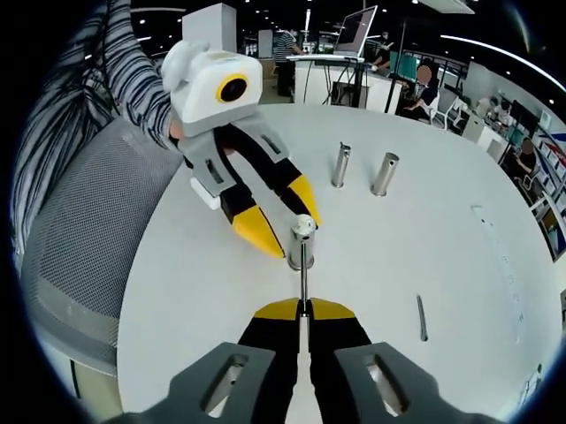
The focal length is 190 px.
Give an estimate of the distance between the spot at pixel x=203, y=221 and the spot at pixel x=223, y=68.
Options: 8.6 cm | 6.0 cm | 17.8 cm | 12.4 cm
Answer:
17.8 cm
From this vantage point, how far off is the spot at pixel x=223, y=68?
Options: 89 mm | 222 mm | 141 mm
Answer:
89 mm
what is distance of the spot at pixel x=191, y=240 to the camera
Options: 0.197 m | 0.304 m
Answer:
0.197 m
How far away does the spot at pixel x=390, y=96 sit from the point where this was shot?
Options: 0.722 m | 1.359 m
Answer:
1.359 m
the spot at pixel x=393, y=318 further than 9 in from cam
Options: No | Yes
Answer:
No
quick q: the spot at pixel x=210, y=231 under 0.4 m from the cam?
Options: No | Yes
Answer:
Yes
